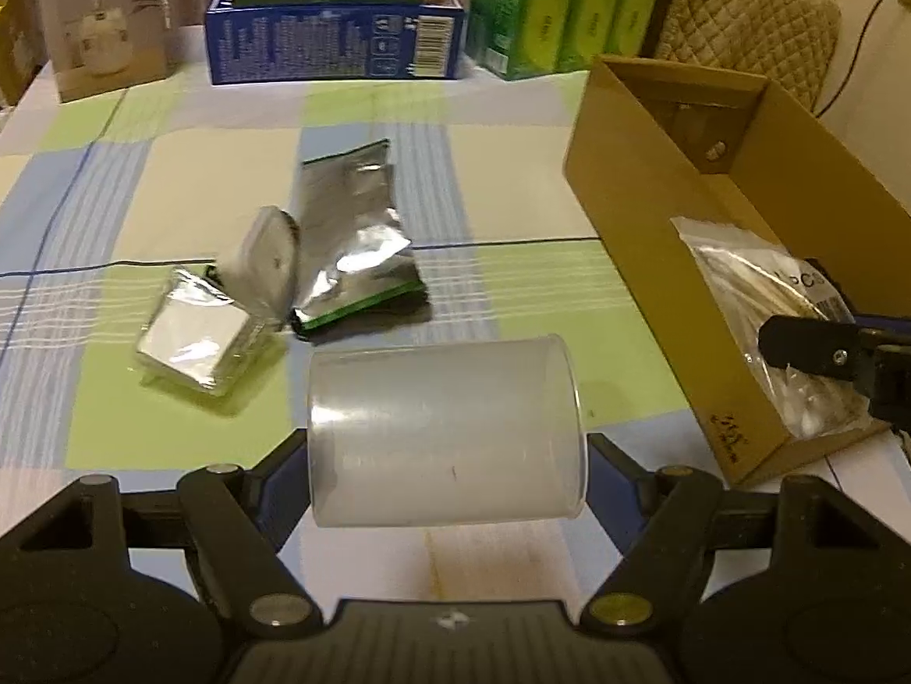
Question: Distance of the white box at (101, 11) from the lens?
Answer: About 18.8 inches from the camera.

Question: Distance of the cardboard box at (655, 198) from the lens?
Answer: About 15.5 inches from the camera.

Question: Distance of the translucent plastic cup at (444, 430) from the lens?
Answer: About 5.5 inches from the camera.

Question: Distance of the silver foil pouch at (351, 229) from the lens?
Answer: About 15.1 inches from the camera.

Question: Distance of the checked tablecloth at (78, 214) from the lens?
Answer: About 16.8 inches from the camera.

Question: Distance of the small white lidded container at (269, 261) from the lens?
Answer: About 14.5 inches from the camera.

